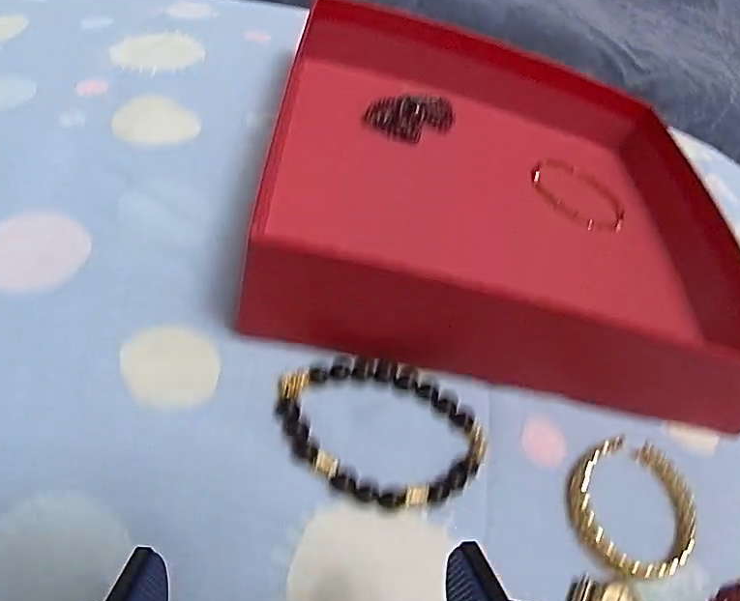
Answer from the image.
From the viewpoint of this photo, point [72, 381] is 0.177 m away.
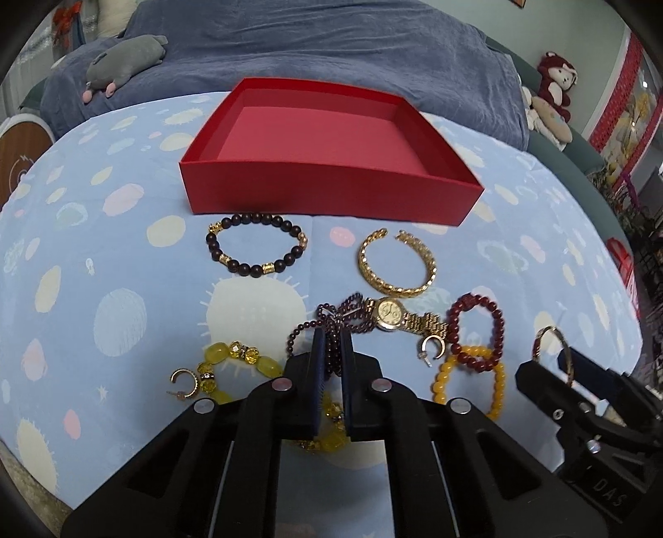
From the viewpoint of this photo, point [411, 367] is 0.141 m away.
